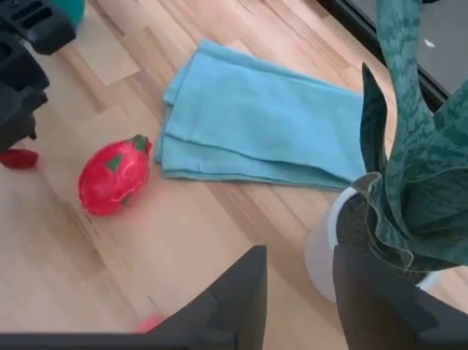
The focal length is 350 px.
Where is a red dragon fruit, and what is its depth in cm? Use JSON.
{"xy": [115, 176], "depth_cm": 27.9}
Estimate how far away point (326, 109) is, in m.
0.381
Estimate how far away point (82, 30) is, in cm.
38.2
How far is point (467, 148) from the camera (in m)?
0.190
